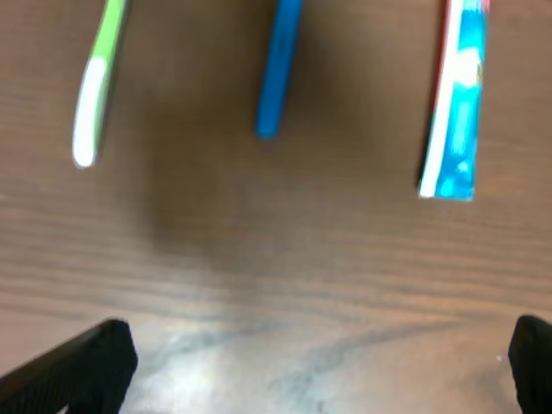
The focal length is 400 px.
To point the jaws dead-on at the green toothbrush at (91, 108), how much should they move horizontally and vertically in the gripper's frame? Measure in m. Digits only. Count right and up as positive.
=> [-0.102, 0.029]
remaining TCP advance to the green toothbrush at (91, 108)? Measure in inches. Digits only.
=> 4.3
